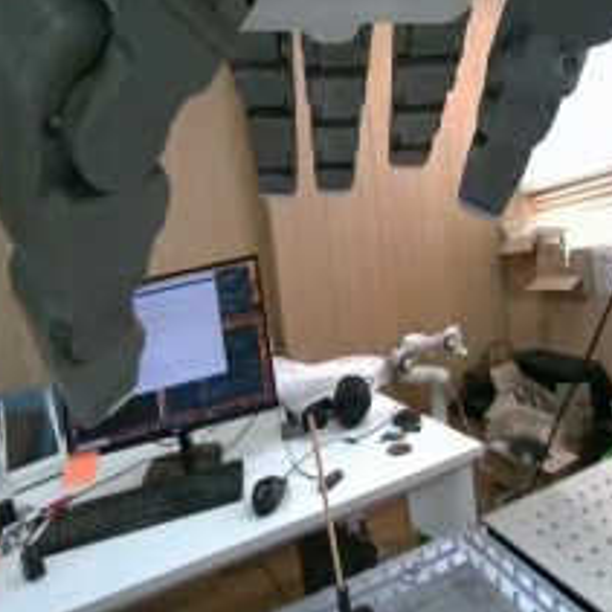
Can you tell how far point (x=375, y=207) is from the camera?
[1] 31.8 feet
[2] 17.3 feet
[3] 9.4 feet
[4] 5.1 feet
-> [3]
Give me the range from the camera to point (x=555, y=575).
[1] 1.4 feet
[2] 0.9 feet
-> [1]
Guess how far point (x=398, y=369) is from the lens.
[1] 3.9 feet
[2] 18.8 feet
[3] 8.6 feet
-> [3]
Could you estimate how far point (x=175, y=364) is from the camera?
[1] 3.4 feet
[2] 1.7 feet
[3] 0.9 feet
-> [1]
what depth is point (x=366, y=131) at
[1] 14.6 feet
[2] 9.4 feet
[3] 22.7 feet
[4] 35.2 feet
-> [2]
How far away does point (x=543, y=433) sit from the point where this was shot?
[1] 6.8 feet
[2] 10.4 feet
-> [1]
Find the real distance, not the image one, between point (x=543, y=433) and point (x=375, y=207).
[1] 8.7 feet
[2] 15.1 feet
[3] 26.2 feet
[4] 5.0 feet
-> [4]
